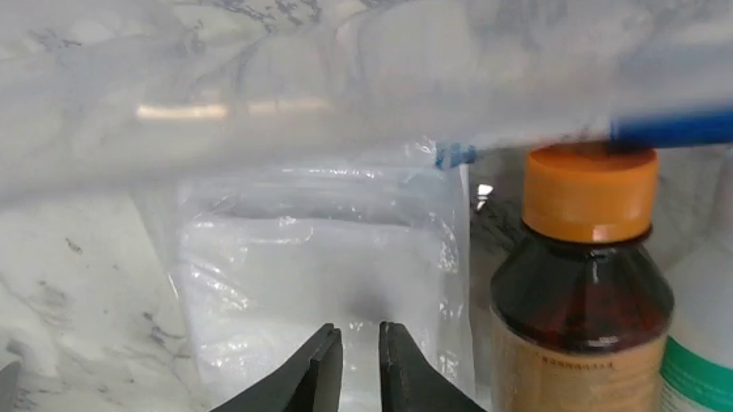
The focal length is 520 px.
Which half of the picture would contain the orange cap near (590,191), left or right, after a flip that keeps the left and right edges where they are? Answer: right
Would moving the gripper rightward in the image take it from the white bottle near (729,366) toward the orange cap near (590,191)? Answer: no
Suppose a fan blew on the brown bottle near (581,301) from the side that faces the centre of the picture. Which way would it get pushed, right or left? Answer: right
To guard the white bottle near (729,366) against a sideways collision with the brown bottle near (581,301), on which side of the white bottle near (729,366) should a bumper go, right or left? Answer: left
